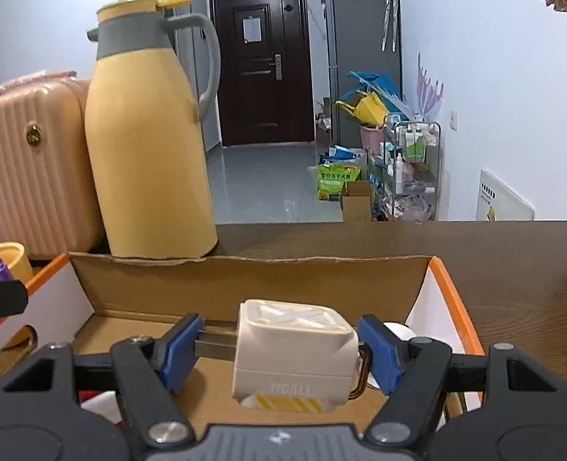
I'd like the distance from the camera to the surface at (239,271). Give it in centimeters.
The surface at (239,271) sits about 30.1 cm away.

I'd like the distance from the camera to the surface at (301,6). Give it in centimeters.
The surface at (301,6) sits about 393.5 cm away.

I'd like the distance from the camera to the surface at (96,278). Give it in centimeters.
The surface at (96,278) sits about 32.4 cm away.

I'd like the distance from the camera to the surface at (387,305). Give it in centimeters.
The surface at (387,305) sits about 29.4 cm away.

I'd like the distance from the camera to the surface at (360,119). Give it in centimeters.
The surface at (360,119) sits about 252.2 cm away.

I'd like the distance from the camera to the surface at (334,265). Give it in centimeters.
The surface at (334,265) sits about 28.6 cm away.

